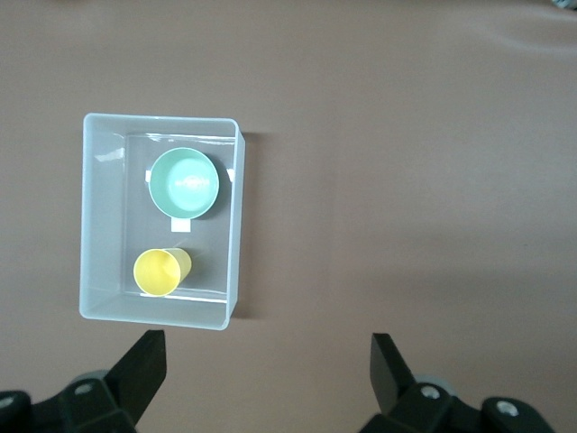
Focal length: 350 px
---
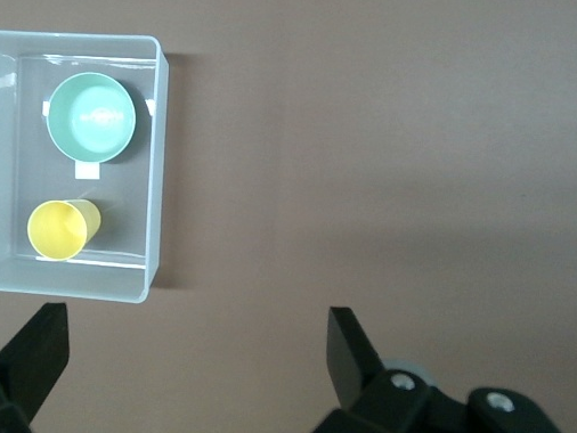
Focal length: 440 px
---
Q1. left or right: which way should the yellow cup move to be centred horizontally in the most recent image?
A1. right

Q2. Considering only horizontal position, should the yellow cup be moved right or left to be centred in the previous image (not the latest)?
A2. right

